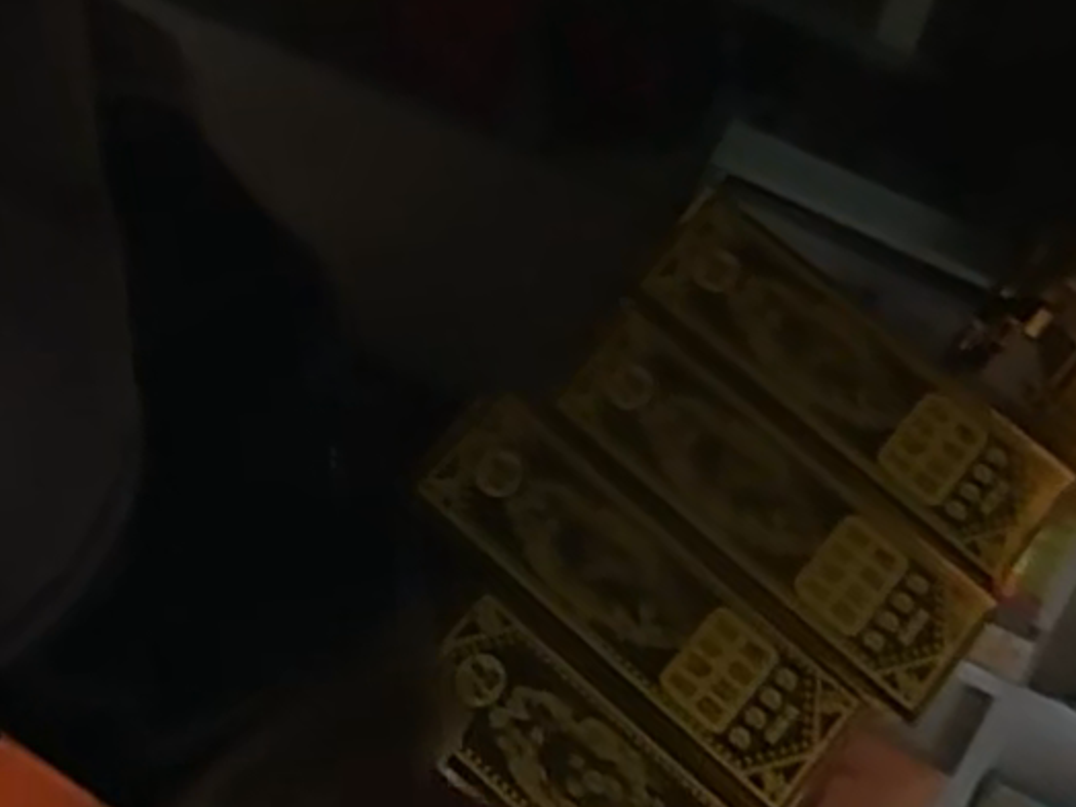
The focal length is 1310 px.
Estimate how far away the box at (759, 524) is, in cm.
54.5
